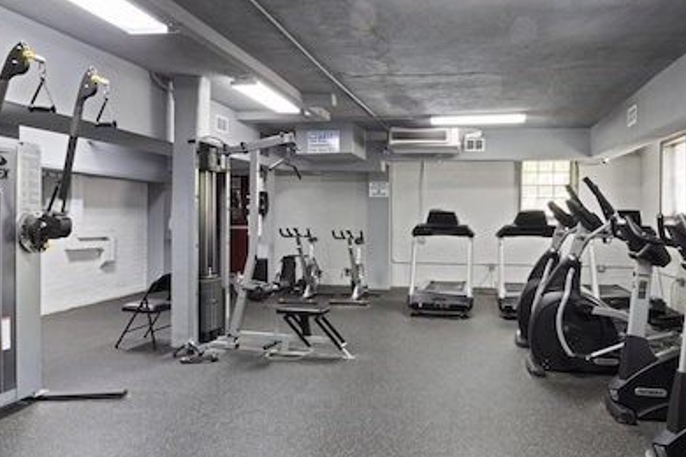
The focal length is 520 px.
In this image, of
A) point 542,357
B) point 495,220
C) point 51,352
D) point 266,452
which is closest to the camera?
point 266,452

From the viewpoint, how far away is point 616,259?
27.9 feet

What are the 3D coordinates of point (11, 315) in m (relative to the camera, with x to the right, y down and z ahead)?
(-2.24, 0.59, 3.84)

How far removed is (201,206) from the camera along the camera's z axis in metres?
5.37

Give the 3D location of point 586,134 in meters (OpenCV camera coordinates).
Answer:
(3.78, -1.45, 7.58)

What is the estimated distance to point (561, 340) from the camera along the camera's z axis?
4.26m

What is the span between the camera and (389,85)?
5529 millimetres

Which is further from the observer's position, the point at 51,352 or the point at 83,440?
the point at 51,352

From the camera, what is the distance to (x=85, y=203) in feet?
26.0

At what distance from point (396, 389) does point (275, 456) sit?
135cm

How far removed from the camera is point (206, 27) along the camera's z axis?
3949 mm

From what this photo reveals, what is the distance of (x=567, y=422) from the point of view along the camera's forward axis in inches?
129

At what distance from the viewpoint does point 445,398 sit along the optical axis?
381cm

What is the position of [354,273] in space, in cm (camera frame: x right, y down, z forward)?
(22, 71, 826)

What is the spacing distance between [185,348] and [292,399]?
165cm

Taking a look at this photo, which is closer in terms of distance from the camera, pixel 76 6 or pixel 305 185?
pixel 76 6

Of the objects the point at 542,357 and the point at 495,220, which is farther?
the point at 495,220

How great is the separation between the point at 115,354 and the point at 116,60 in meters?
2.76

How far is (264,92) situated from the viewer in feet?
18.3

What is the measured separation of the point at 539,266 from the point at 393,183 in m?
4.25

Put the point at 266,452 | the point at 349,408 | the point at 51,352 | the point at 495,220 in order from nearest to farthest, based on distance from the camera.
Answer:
the point at 266,452 < the point at 349,408 < the point at 51,352 < the point at 495,220

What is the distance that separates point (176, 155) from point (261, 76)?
1.25 m

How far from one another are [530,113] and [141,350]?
544cm
